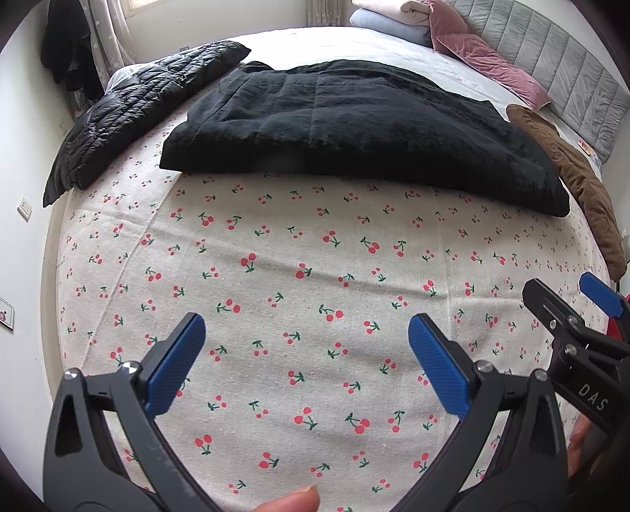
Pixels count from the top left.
Q: Estimate the real-world distance between point [249, 375] and point [279, 229]. Use m.
A: 0.117 m
Q: Say how far the cherry-print sheet seen at [299, 284] is from point [139, 347]. Use m.
A: 0.134 m
Q: Distance between the black quilted jacket seen at [130, 106] and point [354, 258] please
Use m.
A: 0.403 m
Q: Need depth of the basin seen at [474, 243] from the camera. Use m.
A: I can't tell, because I don't see any basin.
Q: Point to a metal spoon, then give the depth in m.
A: This image doesn't seem to have a metal spoon in it.
Q: Does point [248, 366] appear closer to the camera than the large black padded garment seen at [354, 122] in this picture?
A: Yes
Q: Say the depth of point [323, 367]. Use m.
A: 0.144 m
